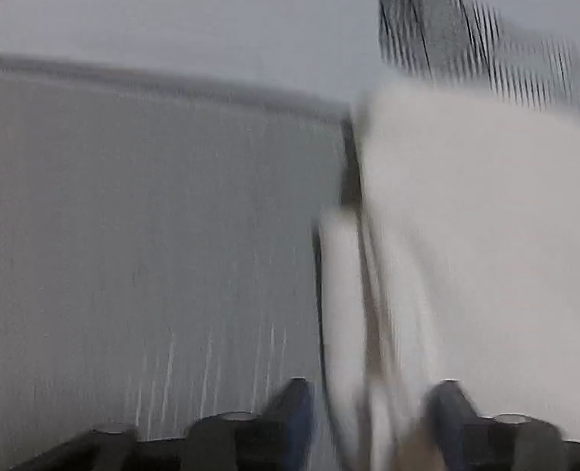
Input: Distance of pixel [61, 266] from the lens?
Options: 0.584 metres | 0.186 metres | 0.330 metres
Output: 0.186 metres
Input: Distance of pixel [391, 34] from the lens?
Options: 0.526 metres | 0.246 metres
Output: 0.246 metres
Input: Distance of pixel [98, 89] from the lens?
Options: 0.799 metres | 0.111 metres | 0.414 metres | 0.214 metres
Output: 0.214 metres
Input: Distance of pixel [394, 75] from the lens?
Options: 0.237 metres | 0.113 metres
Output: 0.237 metres
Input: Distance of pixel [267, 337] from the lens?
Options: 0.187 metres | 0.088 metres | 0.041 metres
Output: 0.187 metres
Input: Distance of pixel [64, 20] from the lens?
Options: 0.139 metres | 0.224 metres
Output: 0.224 metres
